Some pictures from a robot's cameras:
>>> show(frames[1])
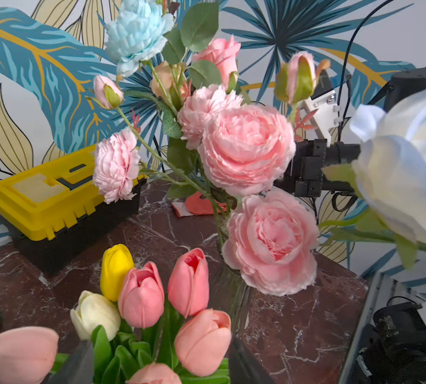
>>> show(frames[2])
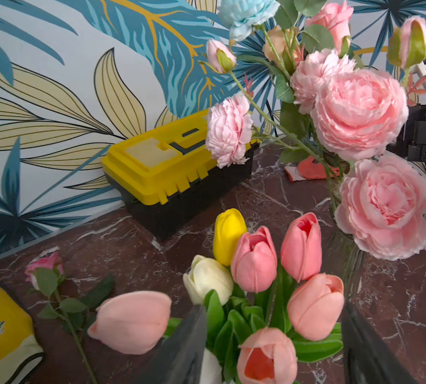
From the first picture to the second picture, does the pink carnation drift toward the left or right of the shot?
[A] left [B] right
B
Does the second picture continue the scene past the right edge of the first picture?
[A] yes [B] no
B
